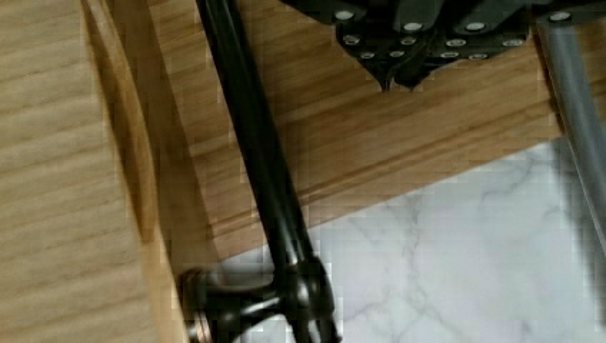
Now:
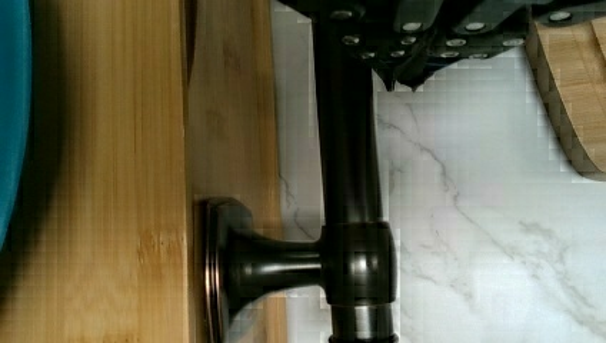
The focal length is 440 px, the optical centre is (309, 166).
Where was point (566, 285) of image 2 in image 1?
out of view
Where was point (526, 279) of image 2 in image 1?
out of view
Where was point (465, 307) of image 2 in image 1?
out of view
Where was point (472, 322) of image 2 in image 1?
out of view
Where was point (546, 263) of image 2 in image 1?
out of view
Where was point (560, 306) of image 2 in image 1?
out of view
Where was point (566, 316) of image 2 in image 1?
out of view
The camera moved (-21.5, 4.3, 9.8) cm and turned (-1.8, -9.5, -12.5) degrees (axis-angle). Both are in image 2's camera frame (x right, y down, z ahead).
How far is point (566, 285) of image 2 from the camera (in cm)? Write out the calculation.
In image 1: out of view, so can't triangulate
Depth by eye ≈ 21.9 cm
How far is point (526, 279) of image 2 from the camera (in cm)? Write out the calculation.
In image 1: out of view, so can't triangulate
Depth by eye ≈ 22.2 cm
